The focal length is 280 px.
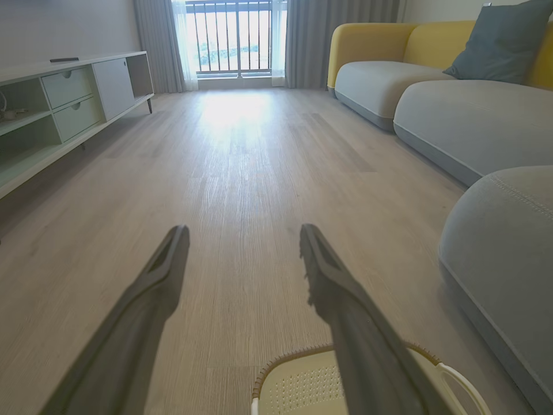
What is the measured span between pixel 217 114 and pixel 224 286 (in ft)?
6.014

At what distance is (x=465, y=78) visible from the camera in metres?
1.611

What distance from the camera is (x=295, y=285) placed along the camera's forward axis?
0.760 meters

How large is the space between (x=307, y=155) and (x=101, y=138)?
136.1 centimetres

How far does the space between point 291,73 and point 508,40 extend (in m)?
2.205

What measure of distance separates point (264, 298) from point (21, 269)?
0.740m

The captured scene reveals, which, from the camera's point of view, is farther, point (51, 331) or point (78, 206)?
point (78, 206)

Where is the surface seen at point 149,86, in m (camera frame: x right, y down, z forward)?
(-1.021, -0.977, 2.171)

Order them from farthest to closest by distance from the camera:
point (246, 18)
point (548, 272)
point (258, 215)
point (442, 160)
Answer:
point (246, 18) > point (442, 160) > point (258, 215) > point (548, 272)

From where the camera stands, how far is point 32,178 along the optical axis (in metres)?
1.268

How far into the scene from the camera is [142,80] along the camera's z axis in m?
2.065

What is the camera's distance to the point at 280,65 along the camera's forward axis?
3.298m

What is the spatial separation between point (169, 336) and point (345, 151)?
127.4cm

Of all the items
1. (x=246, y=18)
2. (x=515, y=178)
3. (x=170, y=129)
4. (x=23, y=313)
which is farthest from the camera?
(x=246, y=18)

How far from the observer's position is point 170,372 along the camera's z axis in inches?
22.04

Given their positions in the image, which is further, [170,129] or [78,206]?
[170,129]

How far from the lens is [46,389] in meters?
0.508

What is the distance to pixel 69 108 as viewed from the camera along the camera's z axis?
1190mm

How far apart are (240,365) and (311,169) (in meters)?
0.978

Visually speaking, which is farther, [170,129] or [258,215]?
[170,129]

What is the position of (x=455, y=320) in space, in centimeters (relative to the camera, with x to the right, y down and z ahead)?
(41.4, 26.2, 68.8)

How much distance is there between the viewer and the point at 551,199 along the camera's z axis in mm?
481

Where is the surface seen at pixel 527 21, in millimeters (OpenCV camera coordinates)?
(1216, -900, 1371)
